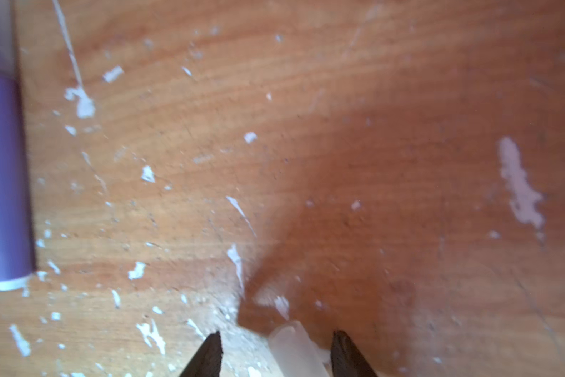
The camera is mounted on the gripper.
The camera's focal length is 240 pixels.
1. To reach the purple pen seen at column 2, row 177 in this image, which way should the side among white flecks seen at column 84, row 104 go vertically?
Down.
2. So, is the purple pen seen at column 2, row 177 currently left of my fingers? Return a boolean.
True
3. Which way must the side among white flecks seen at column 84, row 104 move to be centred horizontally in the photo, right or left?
Right.
